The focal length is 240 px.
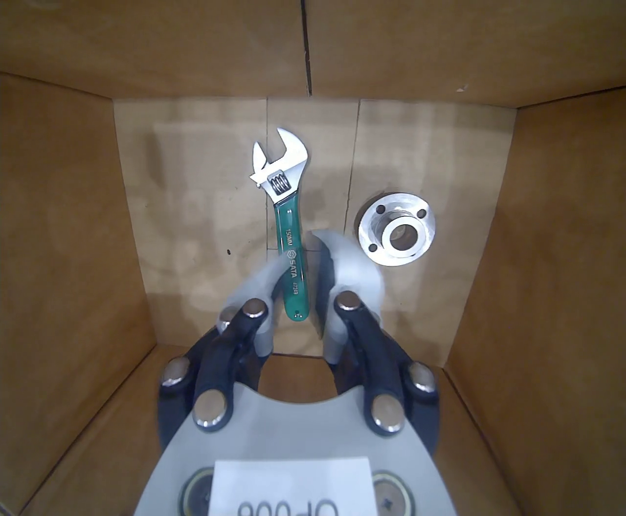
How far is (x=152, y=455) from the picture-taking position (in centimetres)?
14.4

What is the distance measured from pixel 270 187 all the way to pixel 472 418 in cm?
24.5

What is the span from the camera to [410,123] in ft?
0.538

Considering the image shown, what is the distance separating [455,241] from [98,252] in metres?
0.273

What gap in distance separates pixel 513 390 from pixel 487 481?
0.207 ft

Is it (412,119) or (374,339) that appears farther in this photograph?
(412,119)

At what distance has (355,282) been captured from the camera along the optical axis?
0.099 metres

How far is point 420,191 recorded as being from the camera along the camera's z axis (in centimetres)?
17.8

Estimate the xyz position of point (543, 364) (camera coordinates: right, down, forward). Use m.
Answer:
(0.143, 0.069, 0.124)

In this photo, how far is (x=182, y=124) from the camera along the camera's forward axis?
0.170m

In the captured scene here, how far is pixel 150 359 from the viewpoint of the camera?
213mm

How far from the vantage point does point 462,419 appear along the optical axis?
176 millimetres

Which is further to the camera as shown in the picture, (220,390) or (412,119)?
(412,119)

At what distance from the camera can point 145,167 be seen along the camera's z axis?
7.04 inches

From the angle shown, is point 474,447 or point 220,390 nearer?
point 220,390

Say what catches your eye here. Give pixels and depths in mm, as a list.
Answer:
- green handle (288,230): 181 mm

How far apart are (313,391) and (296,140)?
0.205m

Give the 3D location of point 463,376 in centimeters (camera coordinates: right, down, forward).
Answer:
(13.9, 11.2, 19.2)
